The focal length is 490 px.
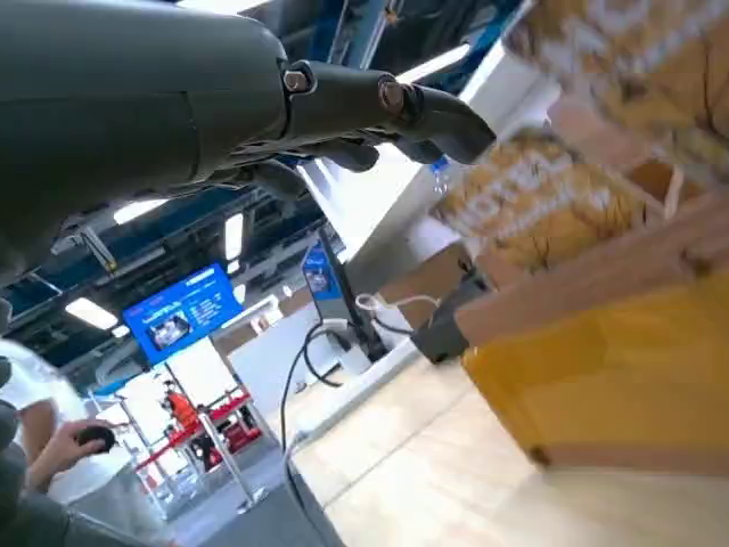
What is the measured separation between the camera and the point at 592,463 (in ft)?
0.604

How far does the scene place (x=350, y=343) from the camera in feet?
2.192

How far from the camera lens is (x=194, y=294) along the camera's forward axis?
6.043 meters

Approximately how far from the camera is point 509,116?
80.5 cm

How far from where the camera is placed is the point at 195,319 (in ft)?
19.753

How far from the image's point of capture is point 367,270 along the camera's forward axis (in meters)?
1.360

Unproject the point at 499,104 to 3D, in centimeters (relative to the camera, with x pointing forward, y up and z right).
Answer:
(70.8, 24.5, 19.5)

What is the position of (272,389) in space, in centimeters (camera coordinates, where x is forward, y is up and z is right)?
(159.2, -37.9, -30.1)

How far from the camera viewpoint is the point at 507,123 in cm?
82.0

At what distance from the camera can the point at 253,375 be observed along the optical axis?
1602mm

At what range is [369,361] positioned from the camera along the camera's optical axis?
2.233ft
